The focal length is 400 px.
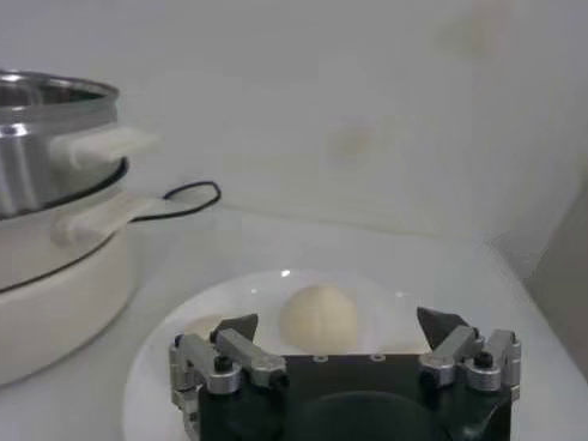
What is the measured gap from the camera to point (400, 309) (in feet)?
1.637

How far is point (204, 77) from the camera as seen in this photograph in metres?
0.621

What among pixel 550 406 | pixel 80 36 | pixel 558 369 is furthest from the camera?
pixel 80 36

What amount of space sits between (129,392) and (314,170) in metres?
0.427

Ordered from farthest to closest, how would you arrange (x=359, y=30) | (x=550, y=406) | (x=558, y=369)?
(x=359, y=30) > (x=558, y=369) > (x=550, y=406)

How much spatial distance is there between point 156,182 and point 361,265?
0.377 meters

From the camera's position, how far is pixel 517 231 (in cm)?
65.6

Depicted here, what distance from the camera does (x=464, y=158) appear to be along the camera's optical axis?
62.1 centimetres

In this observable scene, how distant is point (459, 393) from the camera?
0.455 ft

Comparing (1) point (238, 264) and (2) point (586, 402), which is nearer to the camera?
(2) point (586, 402)

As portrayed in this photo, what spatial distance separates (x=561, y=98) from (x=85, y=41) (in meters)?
0.733

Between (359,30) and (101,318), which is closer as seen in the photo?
(101,318)

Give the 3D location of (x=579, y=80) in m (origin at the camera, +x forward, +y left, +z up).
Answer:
(0.560, -0.426, 0.209)

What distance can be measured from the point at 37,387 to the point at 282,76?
488mm

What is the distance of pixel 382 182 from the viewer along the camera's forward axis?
650 mm

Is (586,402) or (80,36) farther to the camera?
(80,36)

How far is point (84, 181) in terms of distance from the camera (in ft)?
1.131

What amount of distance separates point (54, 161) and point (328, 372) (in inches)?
10.84

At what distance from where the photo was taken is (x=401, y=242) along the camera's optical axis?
0.687 meters

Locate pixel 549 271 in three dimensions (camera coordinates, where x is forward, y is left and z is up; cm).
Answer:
(67.6, -46.0, -9.2)

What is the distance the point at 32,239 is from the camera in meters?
0.316

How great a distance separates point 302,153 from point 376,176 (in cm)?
12.8

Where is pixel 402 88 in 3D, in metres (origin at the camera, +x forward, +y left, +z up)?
(0.591, -0.166, 0.201)
